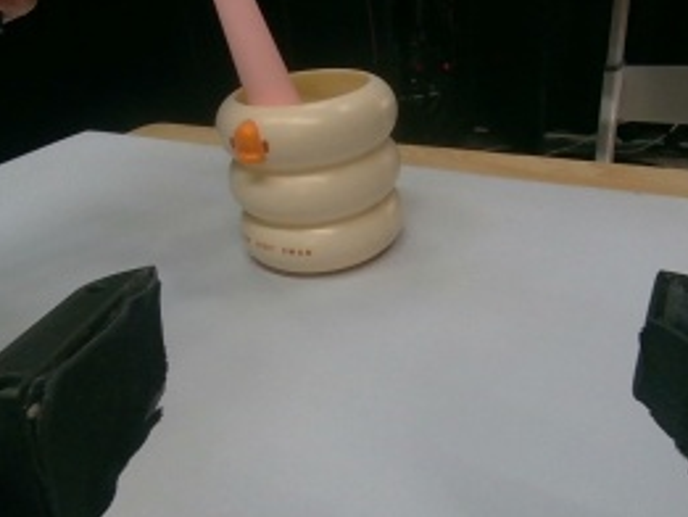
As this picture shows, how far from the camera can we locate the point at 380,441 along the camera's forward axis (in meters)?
0.224

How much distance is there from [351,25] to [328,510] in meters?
1.459

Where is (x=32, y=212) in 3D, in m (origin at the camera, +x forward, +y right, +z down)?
(0.477, -0.260, -0.038)

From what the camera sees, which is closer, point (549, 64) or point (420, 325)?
point (420, 325)

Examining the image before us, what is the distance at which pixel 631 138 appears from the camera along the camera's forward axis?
6.285ft

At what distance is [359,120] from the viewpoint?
0.982ft

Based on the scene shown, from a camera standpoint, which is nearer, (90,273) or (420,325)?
(420,325)

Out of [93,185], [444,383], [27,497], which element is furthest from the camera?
[93,185]

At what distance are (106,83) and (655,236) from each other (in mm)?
1002

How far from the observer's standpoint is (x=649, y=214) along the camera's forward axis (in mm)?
353

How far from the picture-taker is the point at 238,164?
1.040 feet

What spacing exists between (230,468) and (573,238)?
9.23 inches

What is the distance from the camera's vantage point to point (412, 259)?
0.341 metres

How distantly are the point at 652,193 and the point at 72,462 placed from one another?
1.417 feet

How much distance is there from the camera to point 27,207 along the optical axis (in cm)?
49.0

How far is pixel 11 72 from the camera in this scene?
0.926 meters

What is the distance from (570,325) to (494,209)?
131 mm

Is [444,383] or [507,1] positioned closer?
[444,383]

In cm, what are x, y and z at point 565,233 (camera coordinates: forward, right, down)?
(34.7, 13.4, -1.5)

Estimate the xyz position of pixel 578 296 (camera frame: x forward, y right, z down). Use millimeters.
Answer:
(290, 119, 19)

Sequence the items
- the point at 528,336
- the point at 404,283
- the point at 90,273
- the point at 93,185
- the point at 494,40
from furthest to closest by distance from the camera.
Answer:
1. the point at 494,40
2. the point at 93,185
3. the point at 90,273
4. the point at 404,283
5. the point at 528,336

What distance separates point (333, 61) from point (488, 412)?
1.448 metres

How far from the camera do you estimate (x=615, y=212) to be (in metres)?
0.361
